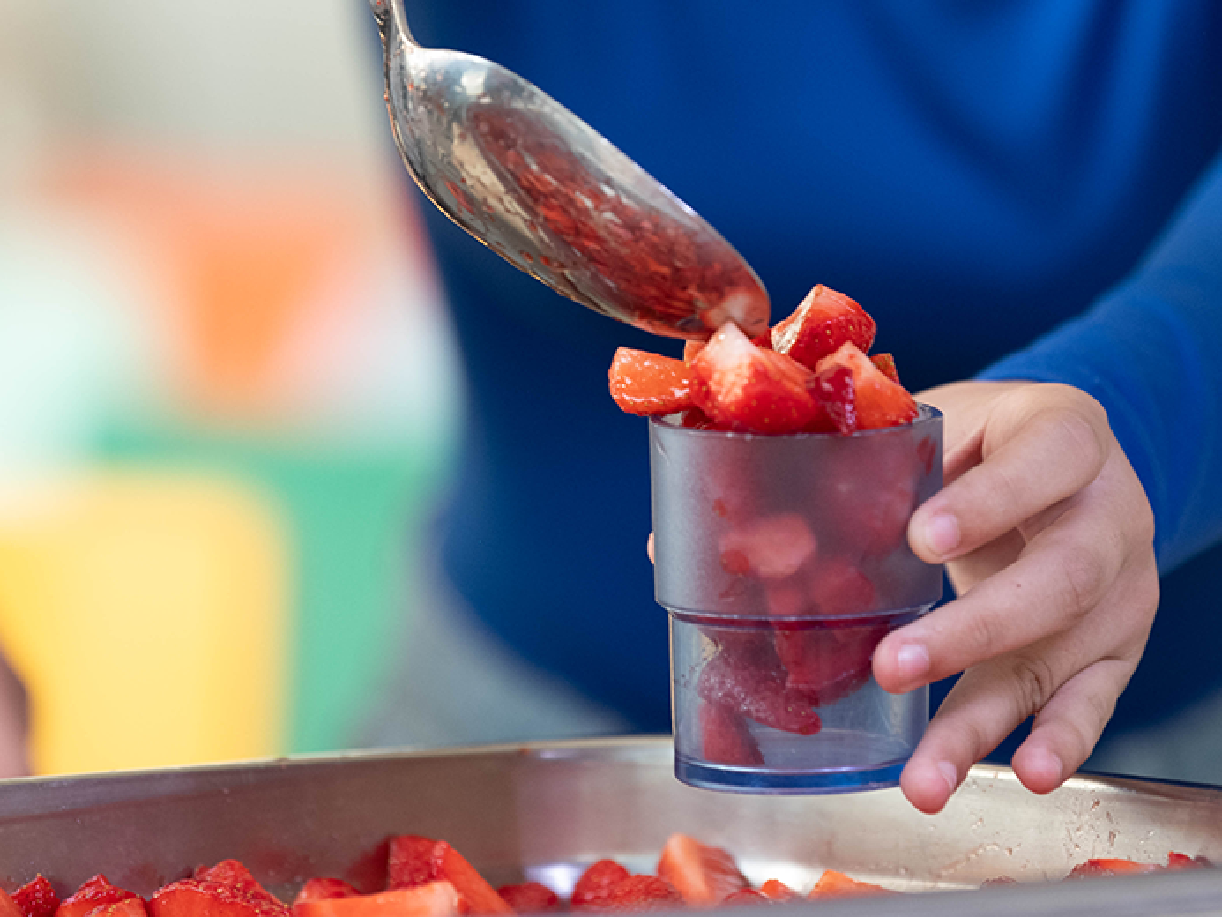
Query: Let me know the length of the plastic cup rim @ (917, 420). In metres, please. Number only.
Result: 0.073
Query: Need depth of the plastic cup rim @ (917, 420) from the camera. In metres, please. Number only.
Result: 0.562
